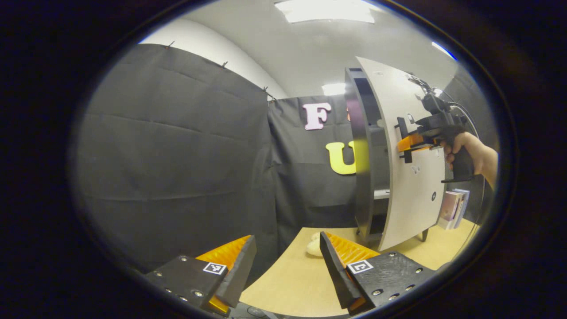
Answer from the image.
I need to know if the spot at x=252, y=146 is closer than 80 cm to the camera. no
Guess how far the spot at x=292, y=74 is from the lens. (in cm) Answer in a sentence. The spot at x=292, y=74 has a depth from the camera of 254.7 cm.
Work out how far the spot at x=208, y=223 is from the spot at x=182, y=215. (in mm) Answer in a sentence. The distance of the spot at x=208, y=223 from the spot at x=182, y=215 is about 168 mm.
